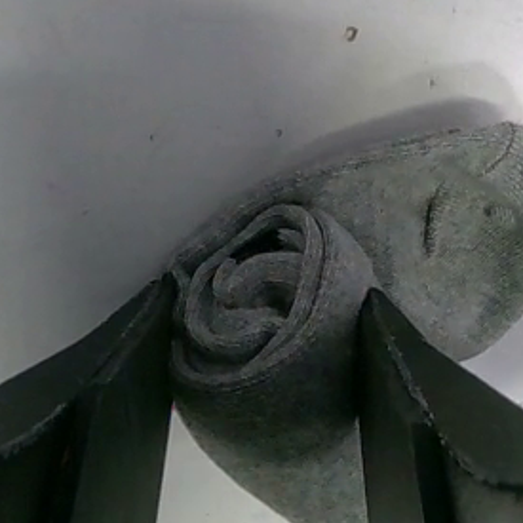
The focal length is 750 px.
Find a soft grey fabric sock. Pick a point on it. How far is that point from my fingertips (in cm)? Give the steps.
Where the fingertips would meet: at (268, 300), depth ≈ 14.9 cm
Soft grey fabric sock: at (445, 221), depth ≈ 16.7 cm
Ahead = object depth − fingertip depth = 16.7 − 14.9 = 1.8 cm
Right of the fingertips ≈ 3.9 cm
Down from the fingertips ≈ -1.6 cm
Total distance = √(ahead² + right² + down²) = √(1.8² + 3.9² + (-1.6)²) = 4.6 cm
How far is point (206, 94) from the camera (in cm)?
13.1
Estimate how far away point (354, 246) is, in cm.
14.4
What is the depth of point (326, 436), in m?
0.136
